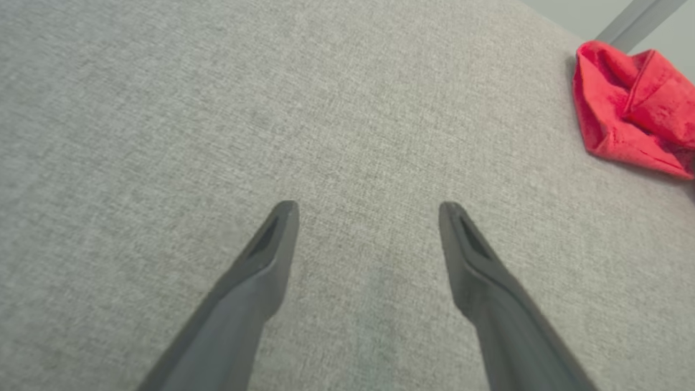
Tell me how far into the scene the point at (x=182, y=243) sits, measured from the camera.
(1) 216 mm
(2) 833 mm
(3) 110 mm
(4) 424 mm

3

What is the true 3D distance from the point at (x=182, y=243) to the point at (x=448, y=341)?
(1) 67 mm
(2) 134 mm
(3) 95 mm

3

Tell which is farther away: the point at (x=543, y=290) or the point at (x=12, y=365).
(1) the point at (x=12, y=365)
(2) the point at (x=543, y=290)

2

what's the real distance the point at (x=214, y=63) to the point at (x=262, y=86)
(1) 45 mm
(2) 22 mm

2

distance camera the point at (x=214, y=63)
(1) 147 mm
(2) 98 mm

1

